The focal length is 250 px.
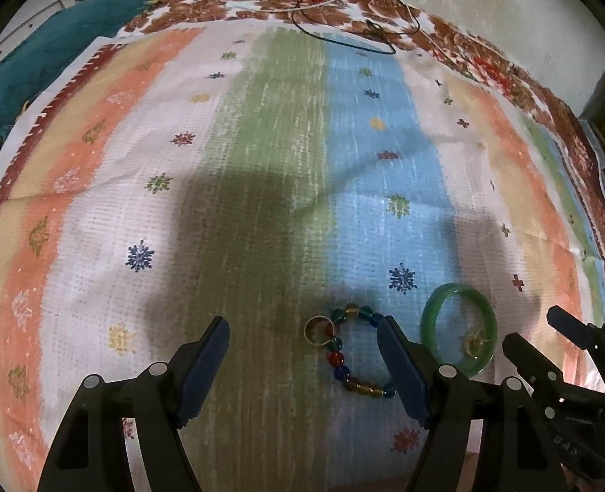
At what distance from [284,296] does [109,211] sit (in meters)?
0.152

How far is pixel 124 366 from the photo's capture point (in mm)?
113

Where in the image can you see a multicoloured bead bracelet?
(342, 362)

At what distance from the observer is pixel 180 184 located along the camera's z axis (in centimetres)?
17.1

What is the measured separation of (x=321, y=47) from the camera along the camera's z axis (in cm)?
30.3

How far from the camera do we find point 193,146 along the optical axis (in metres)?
0.189

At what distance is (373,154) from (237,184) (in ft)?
0.404

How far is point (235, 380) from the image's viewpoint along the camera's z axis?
0.124 metres

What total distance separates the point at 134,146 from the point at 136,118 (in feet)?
0.163

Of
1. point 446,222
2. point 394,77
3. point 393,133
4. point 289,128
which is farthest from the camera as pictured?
point 394,77

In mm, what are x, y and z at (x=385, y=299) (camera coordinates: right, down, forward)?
(56, 35, 161)

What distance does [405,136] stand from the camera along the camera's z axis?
233 millimetres

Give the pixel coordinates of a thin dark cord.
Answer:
[340,43]

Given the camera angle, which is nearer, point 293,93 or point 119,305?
point 119,305

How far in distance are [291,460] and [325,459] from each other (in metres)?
0.021

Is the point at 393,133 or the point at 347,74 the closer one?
the point at 393,133

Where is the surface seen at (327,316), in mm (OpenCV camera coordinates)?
(15, 43, 151)

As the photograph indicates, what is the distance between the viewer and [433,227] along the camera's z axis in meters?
0.187

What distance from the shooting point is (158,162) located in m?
0.177

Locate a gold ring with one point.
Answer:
(318, 332)
